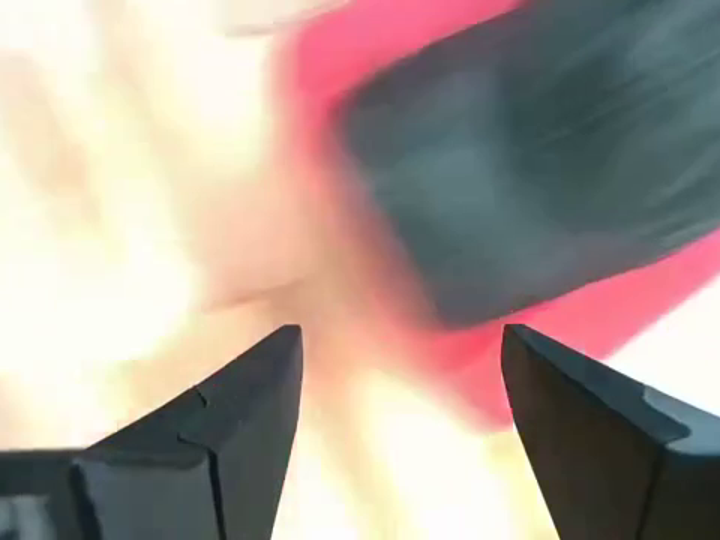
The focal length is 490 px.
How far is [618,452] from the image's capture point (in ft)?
0.216

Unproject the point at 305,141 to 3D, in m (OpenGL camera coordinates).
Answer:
(-0.029, 0.068, -0.259)

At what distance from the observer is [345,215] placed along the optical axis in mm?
258

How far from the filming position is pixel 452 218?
0.723ft

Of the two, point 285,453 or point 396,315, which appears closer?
point 285,453

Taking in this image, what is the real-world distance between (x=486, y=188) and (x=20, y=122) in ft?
0.726

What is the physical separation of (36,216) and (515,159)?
0.223 m

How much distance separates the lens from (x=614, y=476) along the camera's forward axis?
0.067 m

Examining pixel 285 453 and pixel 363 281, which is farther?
pixel 363 281

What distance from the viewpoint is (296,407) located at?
97 millimetres

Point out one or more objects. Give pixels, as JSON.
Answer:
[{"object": "tray", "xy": [549, 333]}]

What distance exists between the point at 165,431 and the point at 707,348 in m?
0.338

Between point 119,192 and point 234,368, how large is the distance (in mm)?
191

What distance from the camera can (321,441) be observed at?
24.9 centimetres

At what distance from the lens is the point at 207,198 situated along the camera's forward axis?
0.810 ft

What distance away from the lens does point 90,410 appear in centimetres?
22.9

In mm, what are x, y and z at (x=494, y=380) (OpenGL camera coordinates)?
(70, -58, -254)

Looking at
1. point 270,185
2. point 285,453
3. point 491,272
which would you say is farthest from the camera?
point 270,185
